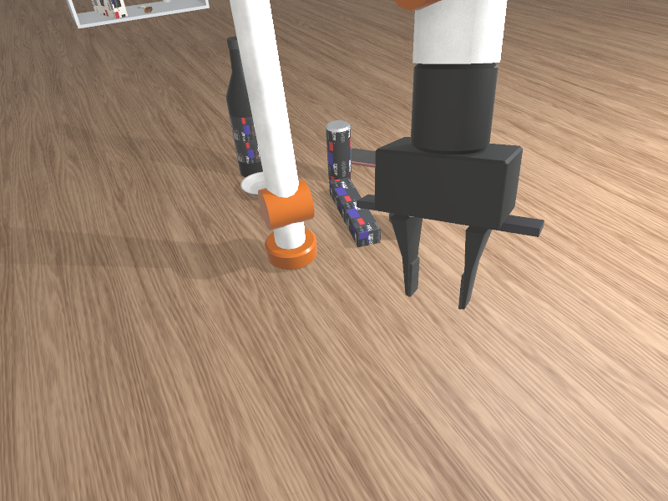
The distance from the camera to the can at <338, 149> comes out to 102 centimetres.
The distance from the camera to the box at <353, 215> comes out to 92 centimetres.
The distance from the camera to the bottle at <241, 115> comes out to 101 centimetres.
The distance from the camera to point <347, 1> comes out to 251 centimetres.
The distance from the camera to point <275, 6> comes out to 249 centimetres.
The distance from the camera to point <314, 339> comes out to 73 centimetres.
